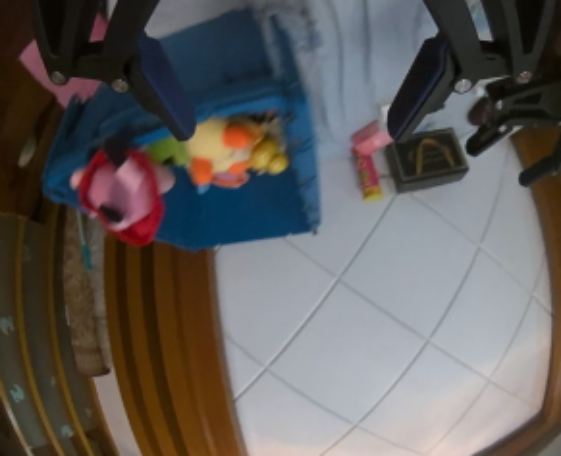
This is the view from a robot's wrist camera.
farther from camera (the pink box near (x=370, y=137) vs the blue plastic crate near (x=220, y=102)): The pink box.
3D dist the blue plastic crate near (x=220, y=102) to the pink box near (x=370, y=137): 0.61 m.
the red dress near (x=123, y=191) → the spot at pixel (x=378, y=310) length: 0.83 m.
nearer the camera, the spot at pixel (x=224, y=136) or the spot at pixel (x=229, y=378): The spot at pixel (x=224, y=136).
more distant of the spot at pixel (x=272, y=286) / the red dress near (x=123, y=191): The spot at pixel (x=272, y=286).
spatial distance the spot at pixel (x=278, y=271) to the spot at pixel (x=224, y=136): 0.63 m.
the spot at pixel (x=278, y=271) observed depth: 0.88 m.
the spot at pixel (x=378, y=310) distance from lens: 0.79 m.
